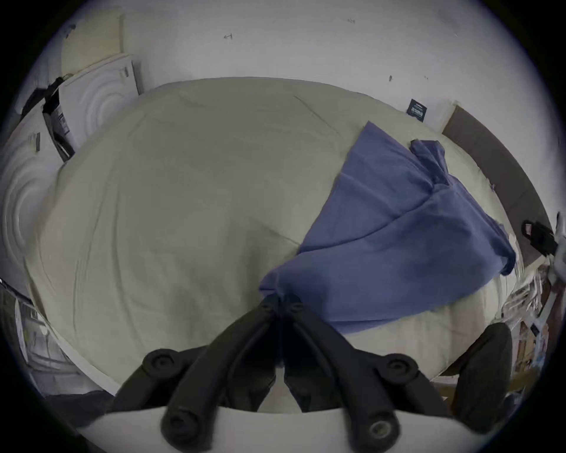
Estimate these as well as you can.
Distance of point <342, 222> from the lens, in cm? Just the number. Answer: 16.5
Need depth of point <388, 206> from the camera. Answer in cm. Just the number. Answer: 18.2
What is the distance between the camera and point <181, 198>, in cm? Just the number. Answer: 15.7
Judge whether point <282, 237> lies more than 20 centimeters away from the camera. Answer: nope
